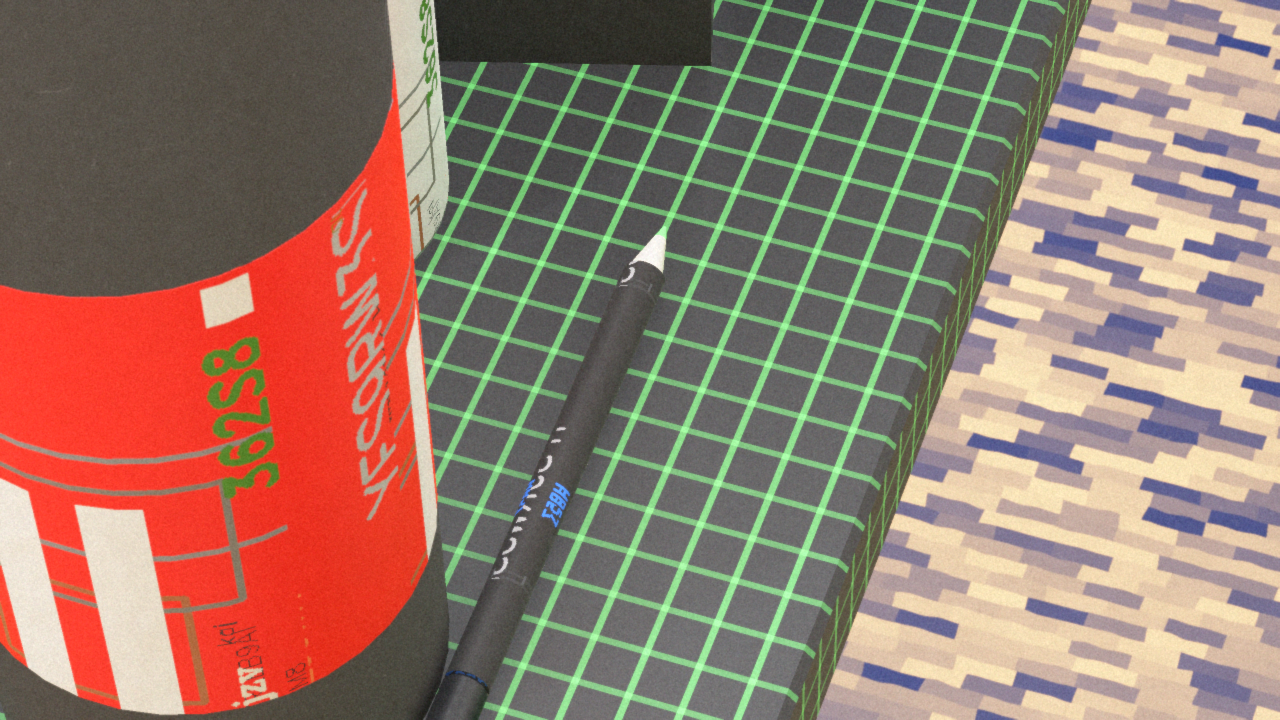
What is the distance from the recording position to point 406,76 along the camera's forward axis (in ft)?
2.38

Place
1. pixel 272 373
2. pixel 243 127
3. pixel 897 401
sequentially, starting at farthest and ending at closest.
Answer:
pixel 897 401 → pixel 272 373 → pixel 243 127

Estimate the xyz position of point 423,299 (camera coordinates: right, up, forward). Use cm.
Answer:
(-4.5, 1.3, 76.4)

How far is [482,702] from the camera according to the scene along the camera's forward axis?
27.33 inches

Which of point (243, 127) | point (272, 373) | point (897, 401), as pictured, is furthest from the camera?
point (897, 401)

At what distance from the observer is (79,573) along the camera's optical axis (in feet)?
2.04

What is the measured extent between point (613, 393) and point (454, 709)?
0.273ft

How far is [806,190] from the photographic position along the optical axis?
0.78 m

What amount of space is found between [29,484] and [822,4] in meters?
0.27

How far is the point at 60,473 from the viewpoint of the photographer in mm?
600

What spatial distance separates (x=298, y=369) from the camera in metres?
0.59

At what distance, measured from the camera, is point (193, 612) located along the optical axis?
2.063ft

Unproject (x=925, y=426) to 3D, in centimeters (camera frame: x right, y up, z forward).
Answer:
(6.0, -1.4, 77.2)

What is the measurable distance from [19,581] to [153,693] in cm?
3.2

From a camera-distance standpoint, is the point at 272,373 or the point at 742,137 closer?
the point at 272,373

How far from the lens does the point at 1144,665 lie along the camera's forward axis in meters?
1.83

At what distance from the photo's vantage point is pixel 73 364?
0.58 m

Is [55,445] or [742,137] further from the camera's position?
[742,137]

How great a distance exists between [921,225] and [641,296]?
0.213 feet

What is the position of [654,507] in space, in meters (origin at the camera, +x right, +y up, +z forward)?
(0.003, -0.029, 0.729)

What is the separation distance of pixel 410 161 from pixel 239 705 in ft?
0.46
